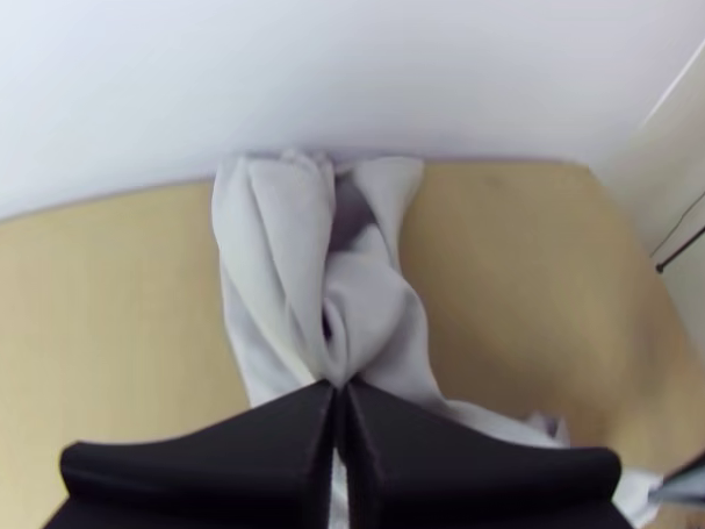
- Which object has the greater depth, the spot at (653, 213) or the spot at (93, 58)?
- the spot at (653, 213)
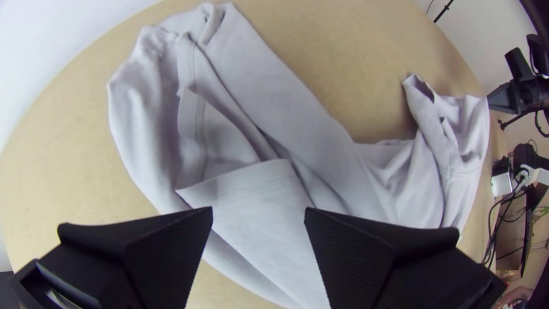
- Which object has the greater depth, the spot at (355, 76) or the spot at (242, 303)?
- the spot at (355, 76)
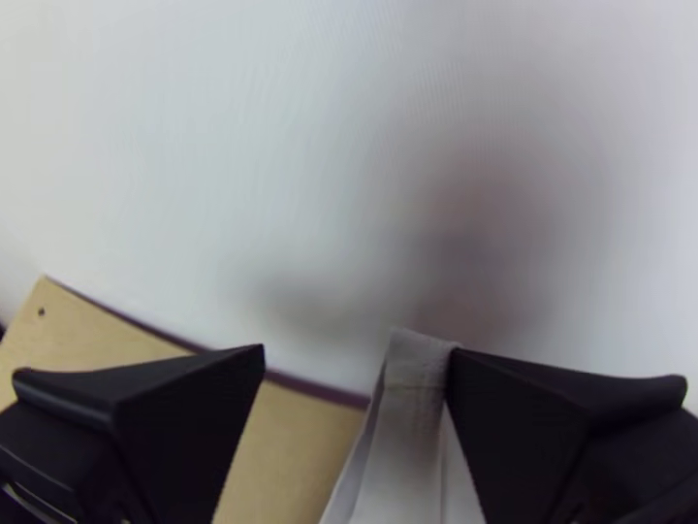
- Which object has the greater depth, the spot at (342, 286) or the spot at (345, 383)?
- the spot at (345, 383)
